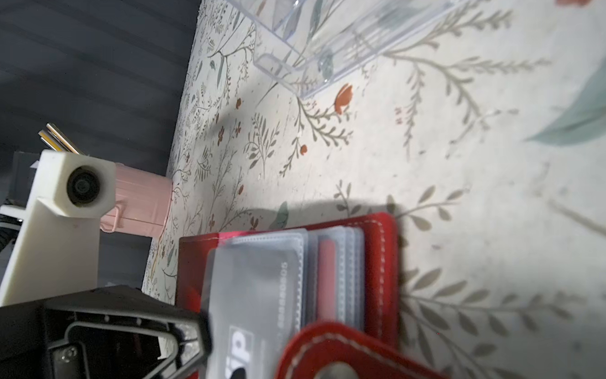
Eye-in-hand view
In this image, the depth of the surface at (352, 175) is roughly 4.4 inches.
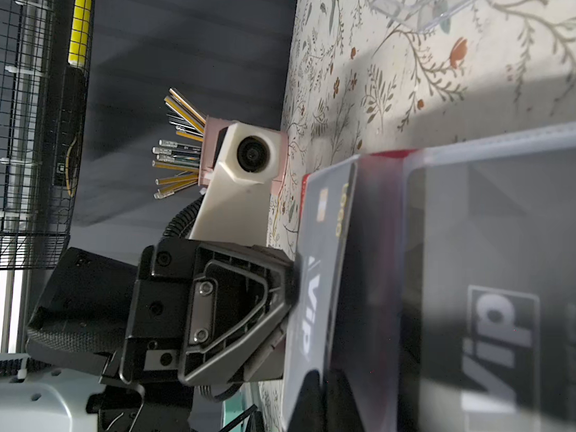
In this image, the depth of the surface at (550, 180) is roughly 2.6 inches.
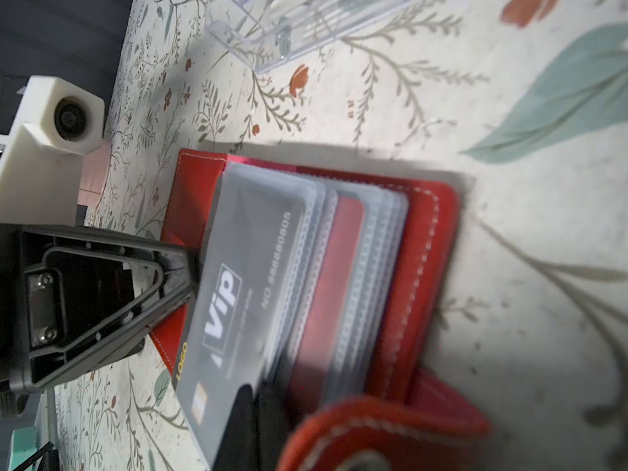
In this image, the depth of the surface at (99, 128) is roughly 6.2 inches.
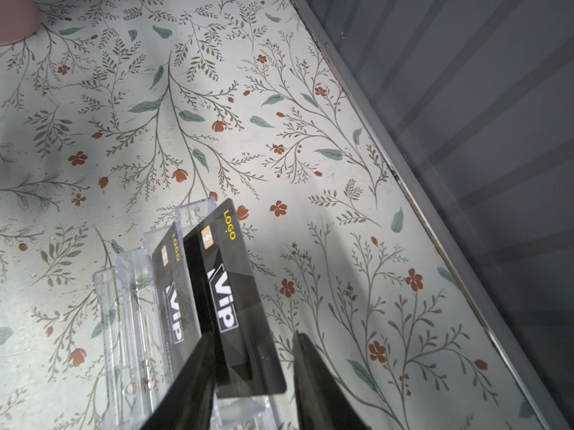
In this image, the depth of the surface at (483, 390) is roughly 9.0 inches.
